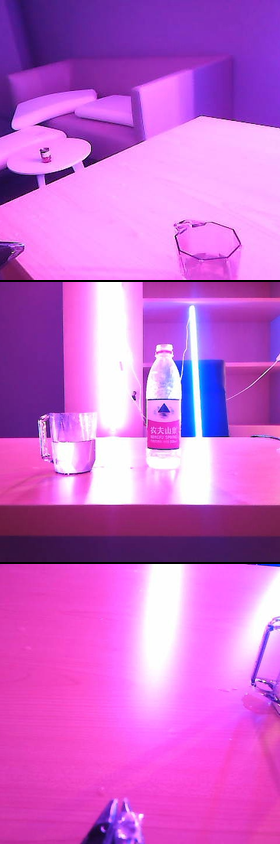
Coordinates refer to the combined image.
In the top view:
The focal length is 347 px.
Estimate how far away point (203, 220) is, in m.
0.659
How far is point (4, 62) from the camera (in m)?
3.463
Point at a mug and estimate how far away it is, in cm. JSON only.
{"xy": [208, 268], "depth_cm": 42.0}
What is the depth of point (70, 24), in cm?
303.8
